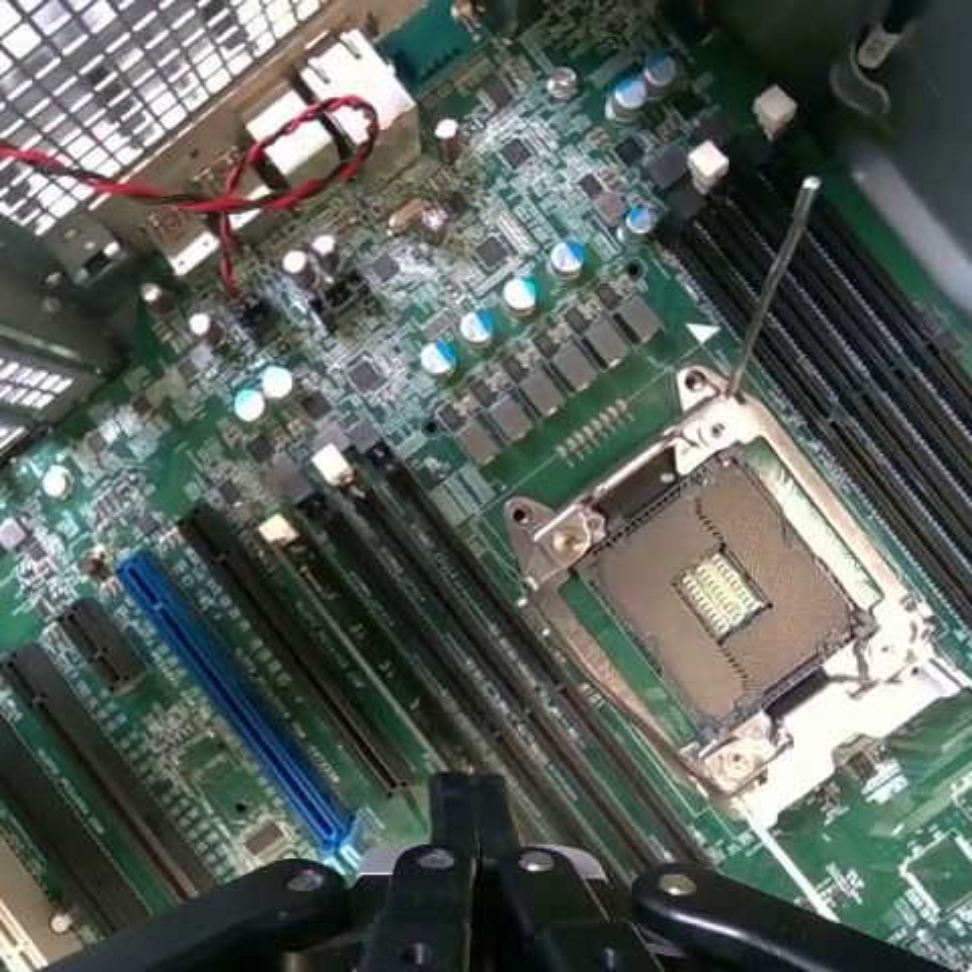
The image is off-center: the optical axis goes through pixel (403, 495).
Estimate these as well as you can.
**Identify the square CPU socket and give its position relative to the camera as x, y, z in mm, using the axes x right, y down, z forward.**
(81, 23, 207)

